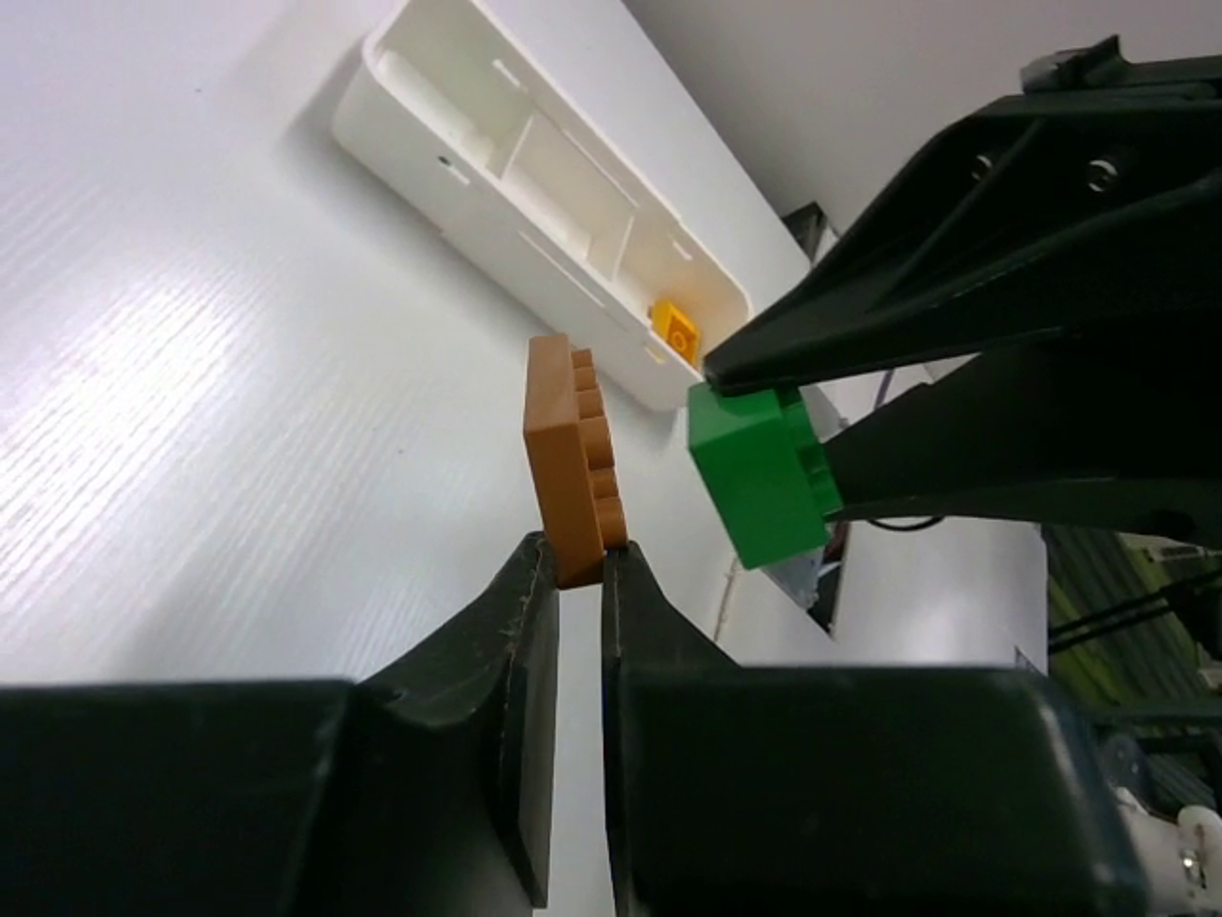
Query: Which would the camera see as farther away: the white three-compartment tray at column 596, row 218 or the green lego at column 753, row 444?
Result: Between the green lego at column 753, row 444 and the white three-compartment tray at column 596, row 218, the one that lies farther from the camera is the white three-compartment tray.
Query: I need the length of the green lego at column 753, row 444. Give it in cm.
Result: The overall length of the green lego at column 753, row 444 works out to 3 cm.
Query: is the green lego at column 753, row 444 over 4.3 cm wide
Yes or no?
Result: No.
